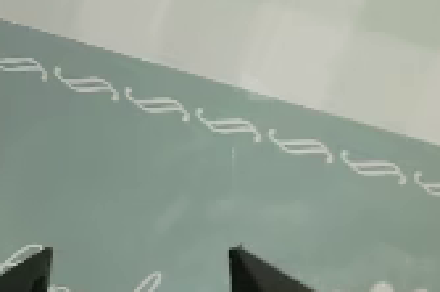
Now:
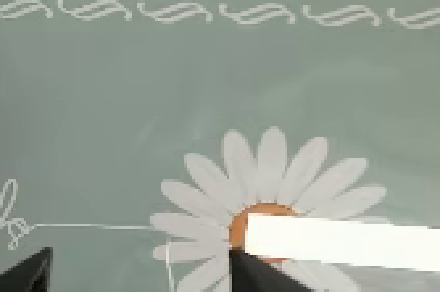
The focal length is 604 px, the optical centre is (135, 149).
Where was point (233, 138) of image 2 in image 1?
[384, 290]
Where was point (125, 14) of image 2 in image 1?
[327, 157]
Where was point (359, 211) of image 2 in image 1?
out of view
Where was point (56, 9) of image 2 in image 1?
[265, 135]
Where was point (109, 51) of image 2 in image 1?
[299, 184]
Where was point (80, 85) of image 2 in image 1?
[259, 206]
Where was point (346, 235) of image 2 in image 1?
out of view
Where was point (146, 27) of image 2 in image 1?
[341, 173]
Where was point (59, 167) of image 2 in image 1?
[208, 273]
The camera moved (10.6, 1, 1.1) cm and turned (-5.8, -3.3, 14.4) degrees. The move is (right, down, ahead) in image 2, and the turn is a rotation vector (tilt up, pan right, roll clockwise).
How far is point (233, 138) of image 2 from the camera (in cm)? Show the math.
Match in image 1: (384, 290)
Lens distortion: small
Without the rotation = (384, 290) rotated by (5.8, 3.3, -14.4) degrees = (442, 159)
Shift in x = 442 - 233 = 209 px
Pixels from centre = 442 - 135 = 307 px
Depth = (focal length * move right - pixels from centre * move ahead) / shift = (604 * 10.6 - 307 * 1.1) / 209 = (6402.4 - 337.7) / 209 = 6064.7 / 209 = 29.0 cm
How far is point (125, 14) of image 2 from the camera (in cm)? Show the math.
Match in image 1: (327, 157)
Lens distortion: small
Without the rotation = (327, 157) rotated by (5.8, 3.3, -14.4) degrees = (355, 42)
Shift in x = 355 - 125 = 230 px
Pixels from centre = 355 - 135 = 220 px
Depth = (focal length * move right - pixels from centre * move ahead) / shift = (604 * 10.6 - 220 * 1.1) / 230 = (6402.4 - 242) / 230 = 6160.4 / 230 = 26.8 cm
